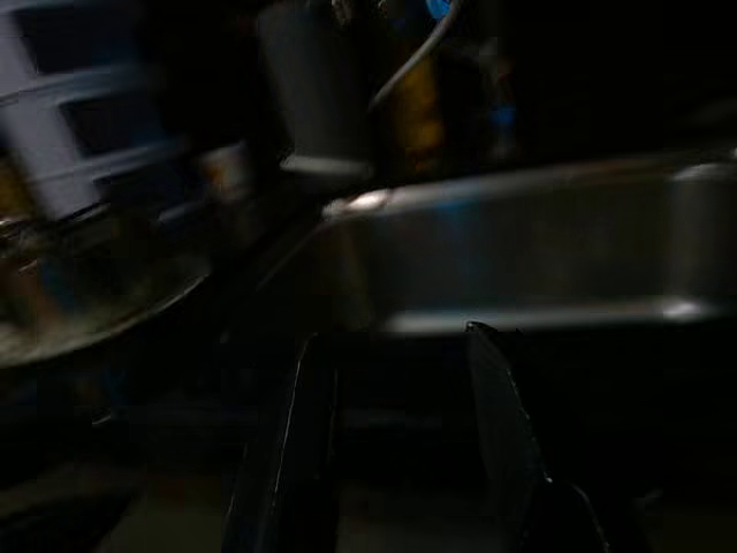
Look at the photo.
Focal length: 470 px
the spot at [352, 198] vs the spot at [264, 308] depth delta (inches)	6.7
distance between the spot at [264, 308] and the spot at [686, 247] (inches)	18.9
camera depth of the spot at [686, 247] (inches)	20.8
